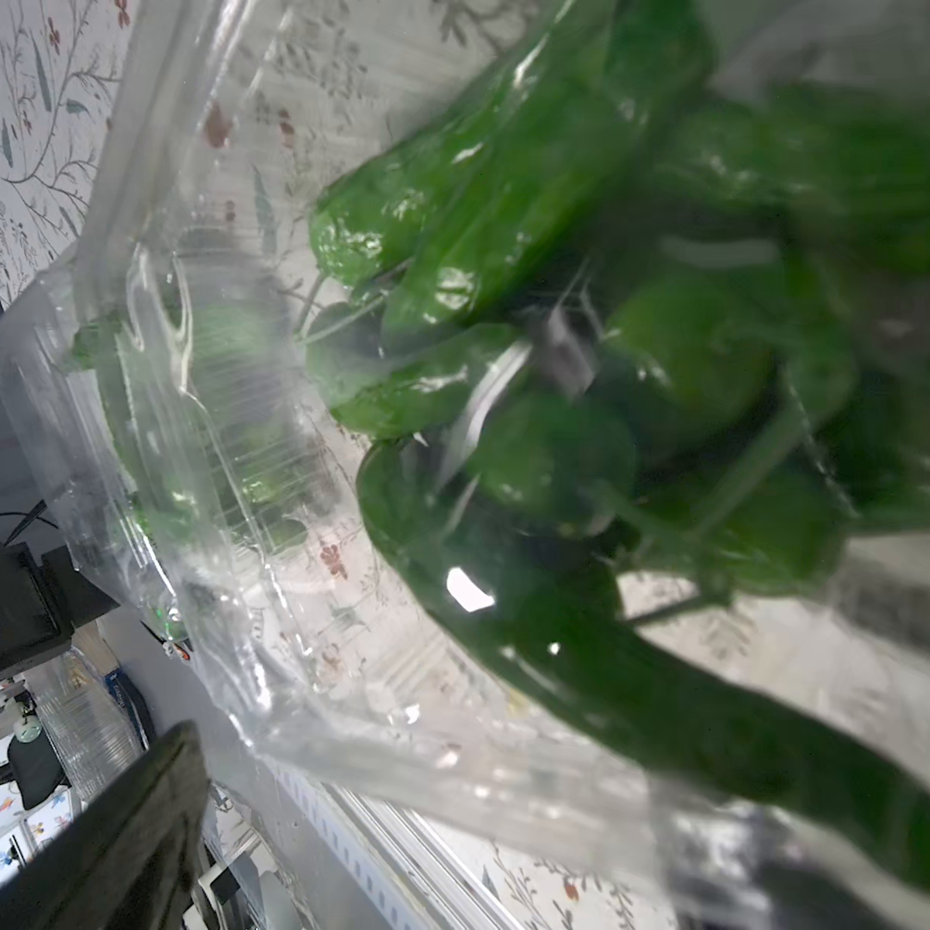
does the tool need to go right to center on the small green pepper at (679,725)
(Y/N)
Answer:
Y
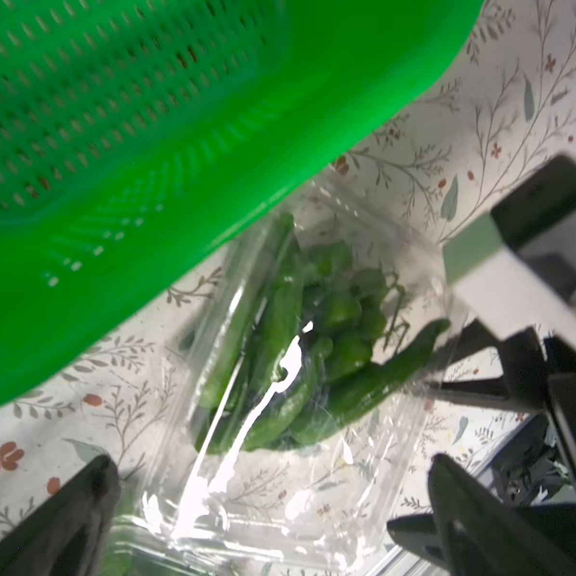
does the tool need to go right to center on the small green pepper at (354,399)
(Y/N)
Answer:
Y
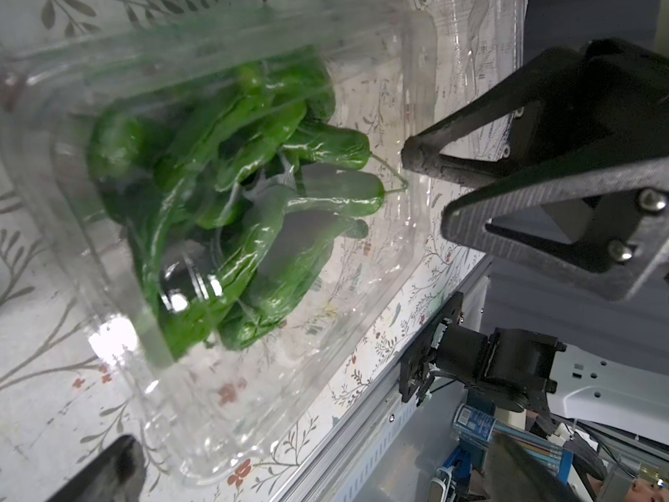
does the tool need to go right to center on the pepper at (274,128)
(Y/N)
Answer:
N
